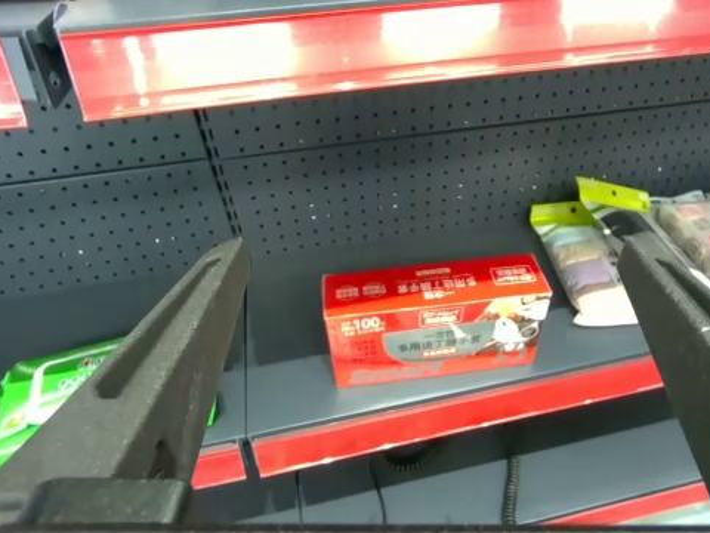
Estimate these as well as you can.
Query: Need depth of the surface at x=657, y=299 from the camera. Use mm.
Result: 103 mm.
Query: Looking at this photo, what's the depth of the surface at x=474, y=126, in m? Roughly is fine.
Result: 0.66 m.
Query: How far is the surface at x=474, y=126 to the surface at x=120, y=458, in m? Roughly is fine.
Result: 0.66 m.
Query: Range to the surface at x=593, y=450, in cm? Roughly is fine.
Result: 87 cm.
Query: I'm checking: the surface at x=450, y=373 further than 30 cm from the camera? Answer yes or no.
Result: Yes.
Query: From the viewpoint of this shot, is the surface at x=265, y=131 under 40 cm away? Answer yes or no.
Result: No.
